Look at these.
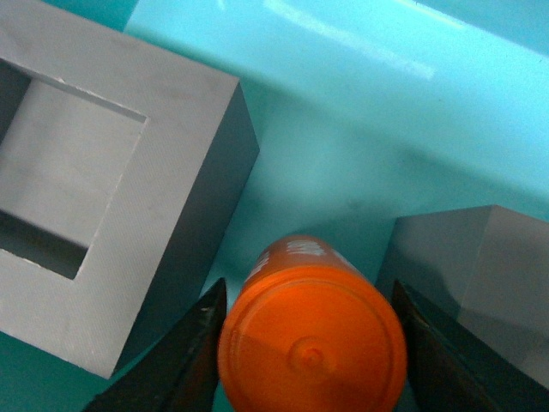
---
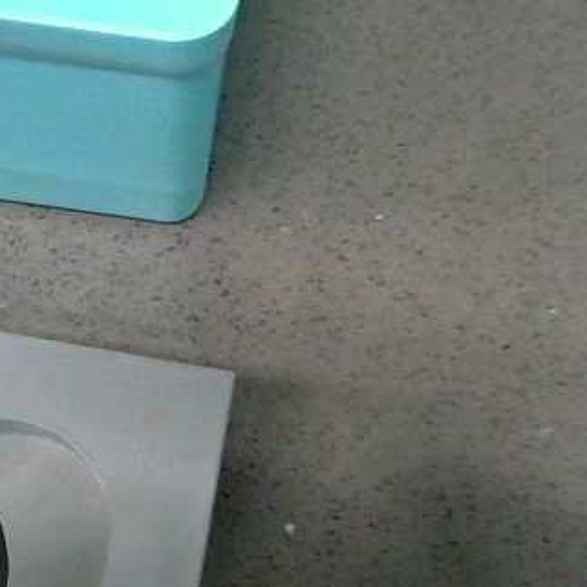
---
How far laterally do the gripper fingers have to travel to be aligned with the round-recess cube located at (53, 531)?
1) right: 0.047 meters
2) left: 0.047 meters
2
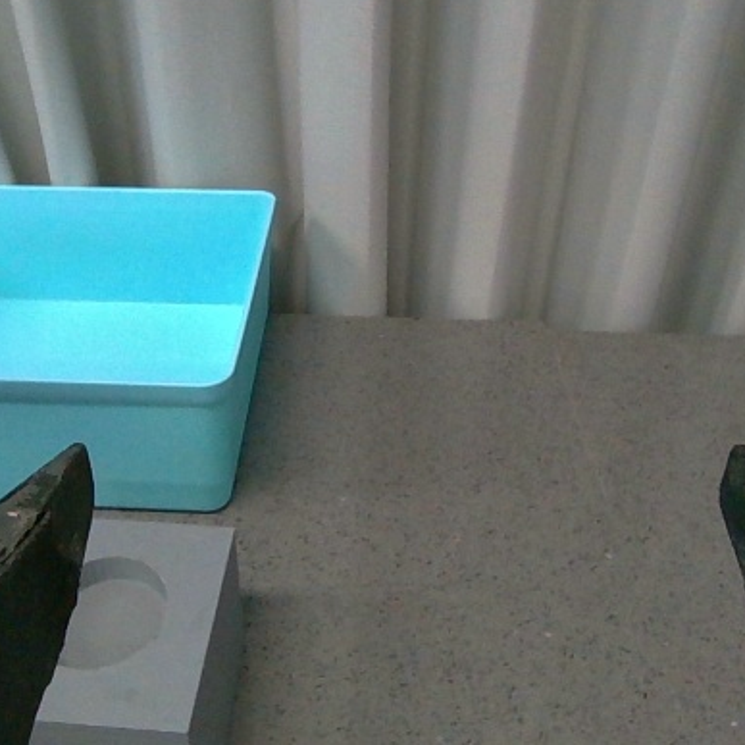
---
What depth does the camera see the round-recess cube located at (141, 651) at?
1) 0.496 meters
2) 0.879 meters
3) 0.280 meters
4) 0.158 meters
3
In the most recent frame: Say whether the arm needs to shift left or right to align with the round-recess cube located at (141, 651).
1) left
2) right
1
